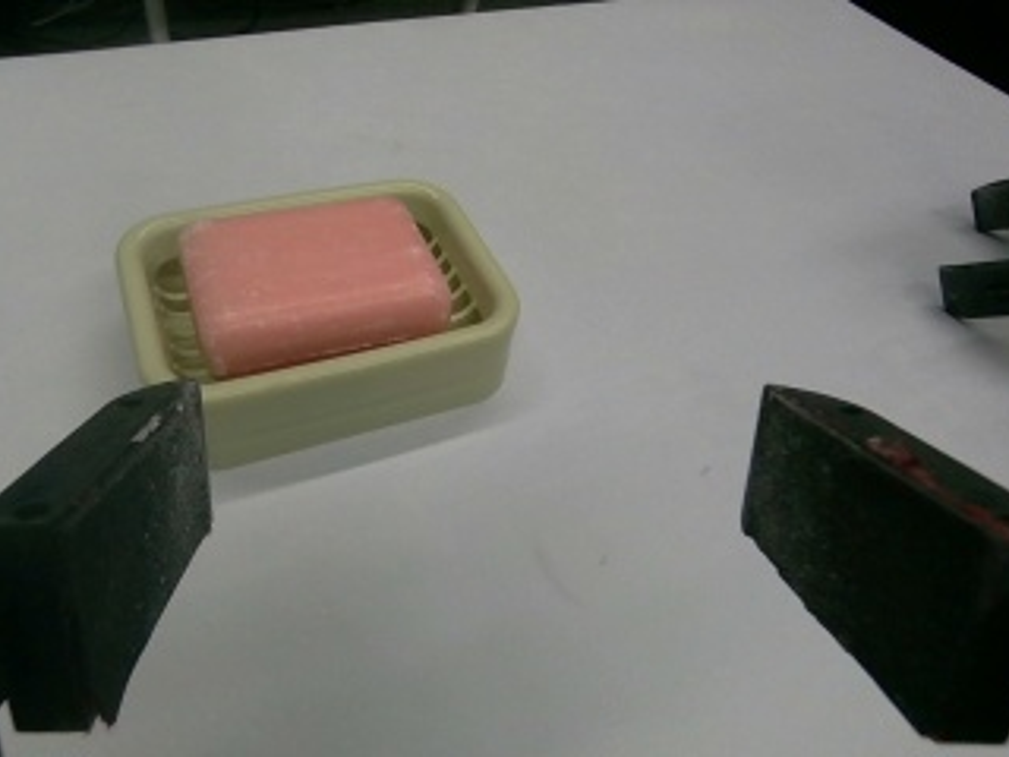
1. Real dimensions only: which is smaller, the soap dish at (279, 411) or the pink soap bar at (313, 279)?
The pink soap bar
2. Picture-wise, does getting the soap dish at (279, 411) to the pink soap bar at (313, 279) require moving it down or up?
Up
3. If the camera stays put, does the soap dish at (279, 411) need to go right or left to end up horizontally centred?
Right
